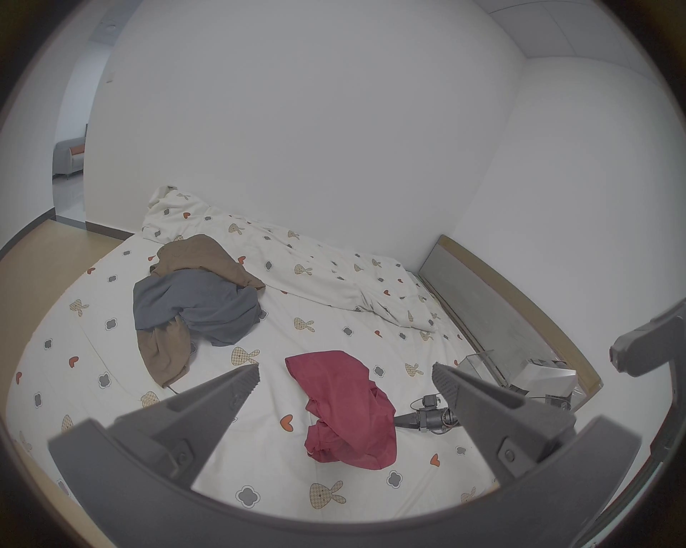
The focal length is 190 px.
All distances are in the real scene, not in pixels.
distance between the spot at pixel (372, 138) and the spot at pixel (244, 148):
75 cm
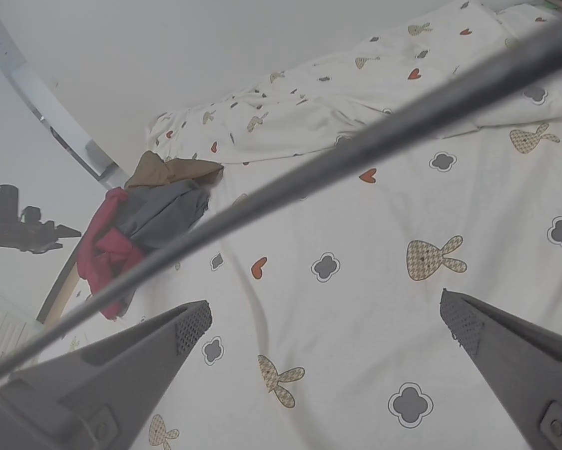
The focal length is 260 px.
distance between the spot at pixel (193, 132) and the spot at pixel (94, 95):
116 cm
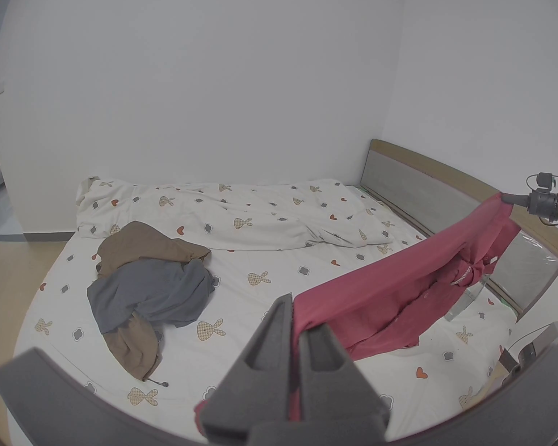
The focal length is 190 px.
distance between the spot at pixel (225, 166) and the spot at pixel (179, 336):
94 cm
